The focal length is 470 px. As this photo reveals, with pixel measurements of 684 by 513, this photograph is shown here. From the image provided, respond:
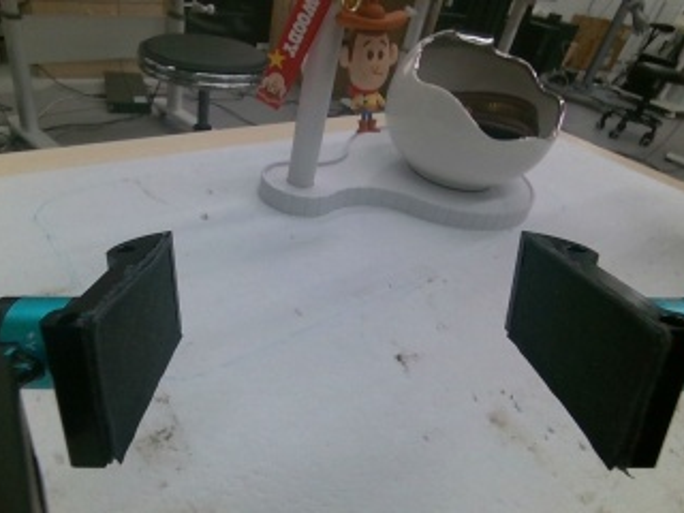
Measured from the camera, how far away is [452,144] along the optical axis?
0.343 metres

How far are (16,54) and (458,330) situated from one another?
1697 millimetres

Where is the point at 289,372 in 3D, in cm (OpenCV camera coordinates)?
(-2.5, 5.4, 21.4)

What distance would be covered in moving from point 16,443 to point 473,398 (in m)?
0.210

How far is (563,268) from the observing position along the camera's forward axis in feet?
0.303

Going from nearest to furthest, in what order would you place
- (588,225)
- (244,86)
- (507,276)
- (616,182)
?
(507,276), (588,225), (616,182), (244,86)

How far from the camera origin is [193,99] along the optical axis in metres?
2.113

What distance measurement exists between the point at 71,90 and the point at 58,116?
312 mm

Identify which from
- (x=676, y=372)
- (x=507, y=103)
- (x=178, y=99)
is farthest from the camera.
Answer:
(x=178, y=99)

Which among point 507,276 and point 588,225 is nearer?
point 507,276

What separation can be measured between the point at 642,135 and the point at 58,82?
11.788 feet

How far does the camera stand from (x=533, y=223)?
0.403 meters

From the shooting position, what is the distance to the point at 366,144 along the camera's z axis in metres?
0.432

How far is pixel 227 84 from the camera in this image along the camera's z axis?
1020 mm

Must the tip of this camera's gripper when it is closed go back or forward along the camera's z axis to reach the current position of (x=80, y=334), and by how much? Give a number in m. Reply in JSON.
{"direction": "back", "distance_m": 0.049}

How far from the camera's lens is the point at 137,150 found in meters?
0.358

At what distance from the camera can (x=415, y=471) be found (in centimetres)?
18.9

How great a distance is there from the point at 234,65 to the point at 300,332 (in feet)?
3.169

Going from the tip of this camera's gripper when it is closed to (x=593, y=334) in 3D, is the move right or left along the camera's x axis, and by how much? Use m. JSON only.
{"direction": "right", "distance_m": 0.043}

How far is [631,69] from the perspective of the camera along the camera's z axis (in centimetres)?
323.1

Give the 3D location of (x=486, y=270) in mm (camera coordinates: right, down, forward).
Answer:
(97, 9, 325)

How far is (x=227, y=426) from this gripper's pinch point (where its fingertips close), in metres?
0.104

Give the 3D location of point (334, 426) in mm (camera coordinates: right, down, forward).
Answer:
(-4, 72, 196)

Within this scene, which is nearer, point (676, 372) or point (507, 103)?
point (676, 372)

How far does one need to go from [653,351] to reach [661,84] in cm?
388.7

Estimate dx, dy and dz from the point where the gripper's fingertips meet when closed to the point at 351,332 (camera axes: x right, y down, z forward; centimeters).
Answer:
(0.4, 3.2, 13.1)

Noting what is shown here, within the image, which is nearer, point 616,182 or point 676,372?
point 676,372
